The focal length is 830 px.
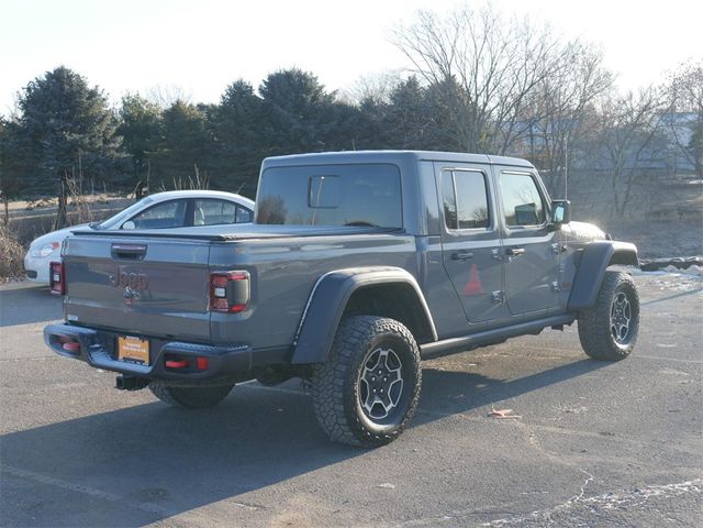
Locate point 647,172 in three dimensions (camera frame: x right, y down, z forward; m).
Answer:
(10.36, -3.21, 28.91)

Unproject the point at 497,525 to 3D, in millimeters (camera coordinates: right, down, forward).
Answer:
(741, 1329, 4207)

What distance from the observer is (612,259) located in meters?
8.17

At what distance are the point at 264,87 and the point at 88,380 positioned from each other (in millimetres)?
31343

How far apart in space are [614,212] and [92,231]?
25.1 meters

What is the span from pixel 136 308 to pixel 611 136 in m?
25.3

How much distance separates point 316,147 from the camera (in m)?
36.1

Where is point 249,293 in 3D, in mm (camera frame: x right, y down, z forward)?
(-595, 170, 4836)

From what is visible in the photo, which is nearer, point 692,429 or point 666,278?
point 692,429

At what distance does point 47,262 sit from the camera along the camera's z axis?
41.4ft

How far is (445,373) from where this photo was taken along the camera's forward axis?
25.7 feet

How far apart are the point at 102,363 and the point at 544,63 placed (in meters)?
25.2

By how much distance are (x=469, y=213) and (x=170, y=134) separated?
33.7 metres

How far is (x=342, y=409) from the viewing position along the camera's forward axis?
523 centimetres

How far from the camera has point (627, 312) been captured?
845 centimetres

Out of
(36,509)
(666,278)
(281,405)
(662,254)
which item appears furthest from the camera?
(662,254)

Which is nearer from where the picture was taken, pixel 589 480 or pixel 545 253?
pixel 589 480

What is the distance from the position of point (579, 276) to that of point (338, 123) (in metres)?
29.6

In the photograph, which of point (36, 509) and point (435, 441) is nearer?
point (36, 509)

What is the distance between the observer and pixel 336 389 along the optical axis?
5.23 metres

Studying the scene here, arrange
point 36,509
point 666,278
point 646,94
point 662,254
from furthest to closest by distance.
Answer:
1. point 646,94
2. point 662,254
3. point 666,278
4. point 36,509

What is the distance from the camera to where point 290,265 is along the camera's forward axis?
199 inches

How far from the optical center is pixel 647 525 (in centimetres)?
419
